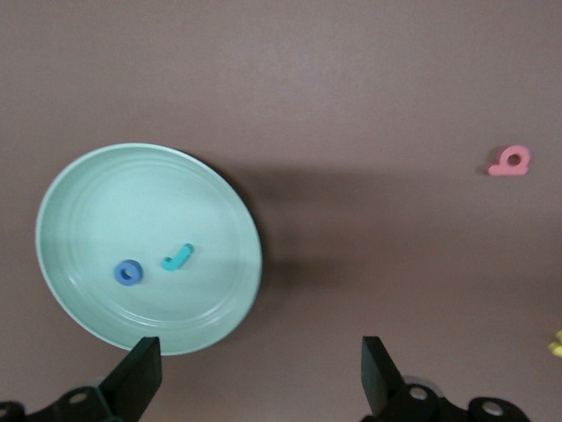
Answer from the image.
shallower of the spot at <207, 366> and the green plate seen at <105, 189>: The green plate seen at <105, 189>.
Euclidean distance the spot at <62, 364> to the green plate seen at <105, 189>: 8.1 inches.
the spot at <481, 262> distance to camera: 12.5 inches.
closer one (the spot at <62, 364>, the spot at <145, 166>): The spot at <145, 166>.
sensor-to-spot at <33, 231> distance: 12.6 inches.
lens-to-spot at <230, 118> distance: 11.3 inches.
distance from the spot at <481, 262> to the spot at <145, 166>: 12.5 inches.
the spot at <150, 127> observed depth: 11.5 inches.
